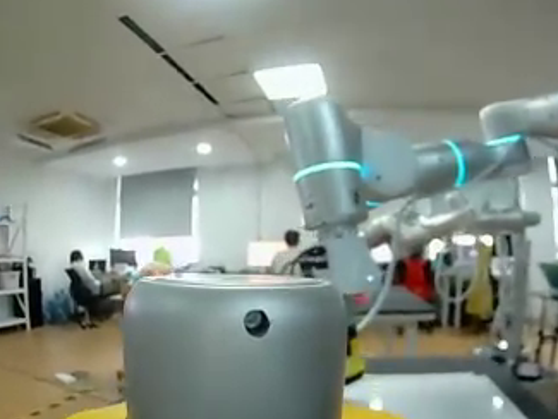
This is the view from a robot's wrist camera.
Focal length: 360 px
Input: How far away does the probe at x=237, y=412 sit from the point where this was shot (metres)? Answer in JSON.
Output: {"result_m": 0.061}
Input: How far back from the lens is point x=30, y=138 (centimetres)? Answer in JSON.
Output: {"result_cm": 386.4}
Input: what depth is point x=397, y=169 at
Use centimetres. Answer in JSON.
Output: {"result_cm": 53.0}
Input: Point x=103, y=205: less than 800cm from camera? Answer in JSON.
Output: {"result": true}
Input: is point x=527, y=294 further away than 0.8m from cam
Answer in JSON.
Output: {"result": true}
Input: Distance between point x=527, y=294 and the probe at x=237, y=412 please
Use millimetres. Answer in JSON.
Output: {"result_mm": 2519}
